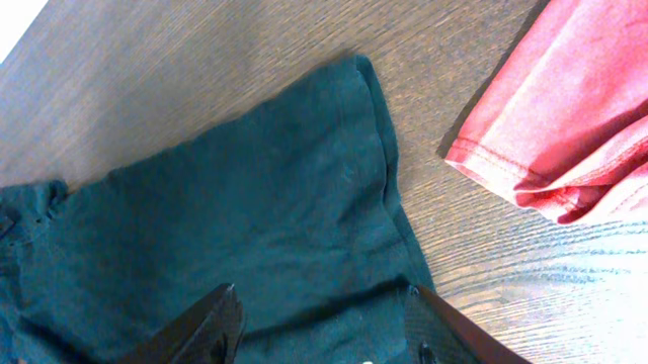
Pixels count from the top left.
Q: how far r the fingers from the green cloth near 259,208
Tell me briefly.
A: Estimated at 17.2 centimeters.
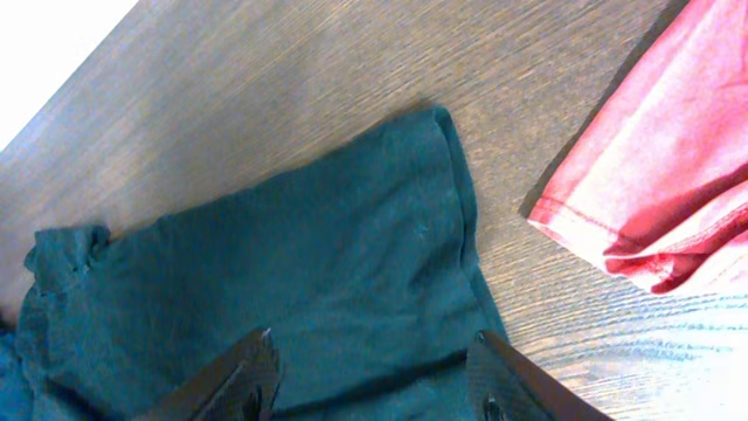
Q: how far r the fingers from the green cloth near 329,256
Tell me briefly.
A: Estimated at 18.0 centimeters.
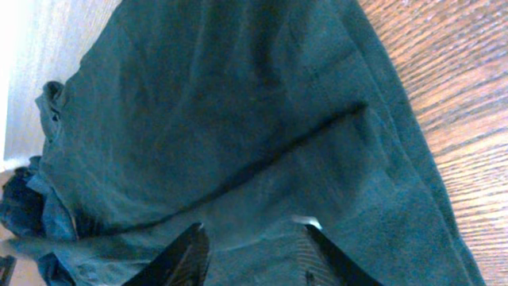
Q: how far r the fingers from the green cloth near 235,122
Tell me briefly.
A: Estimated at 8.6 centimeters.
